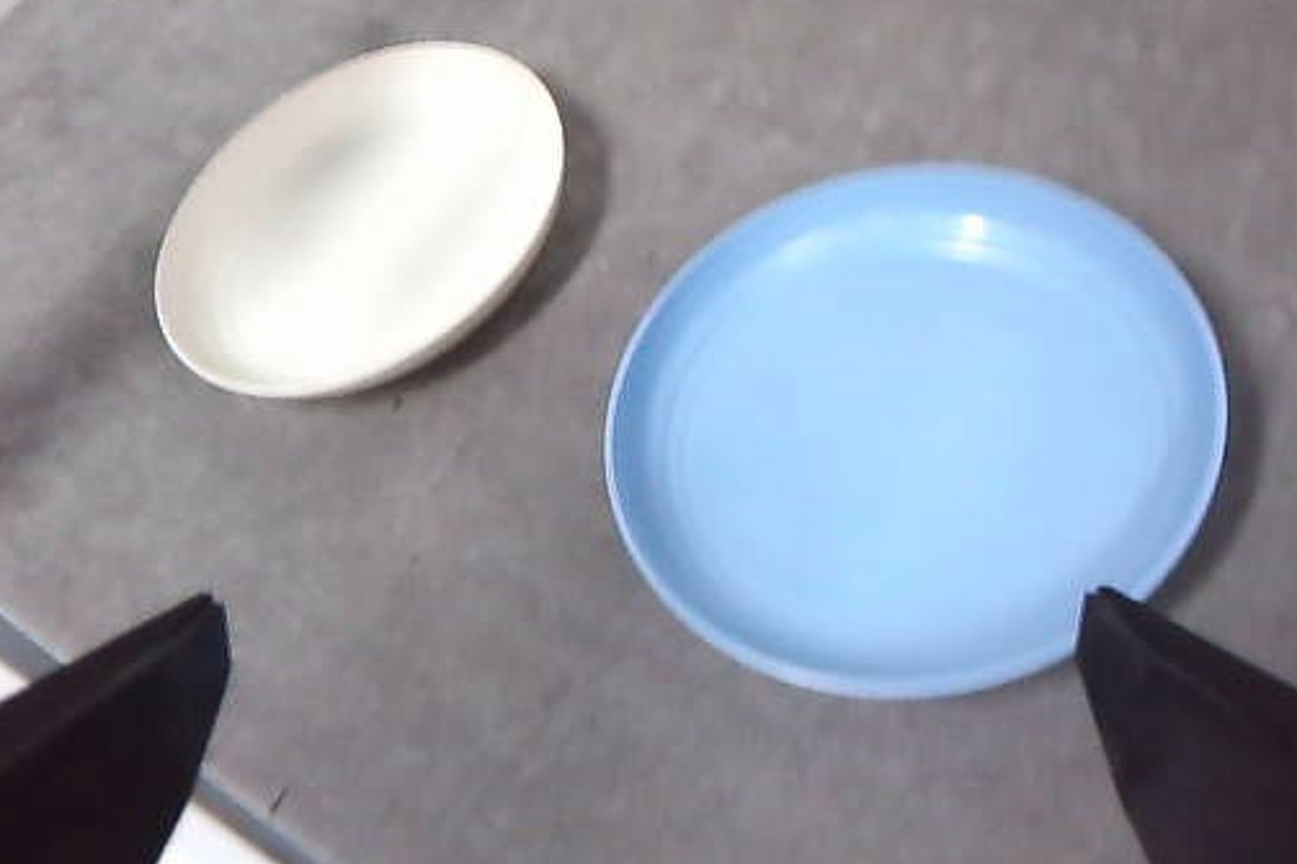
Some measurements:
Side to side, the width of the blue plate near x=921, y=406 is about eight inches.
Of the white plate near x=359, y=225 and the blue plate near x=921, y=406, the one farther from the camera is the white plate.
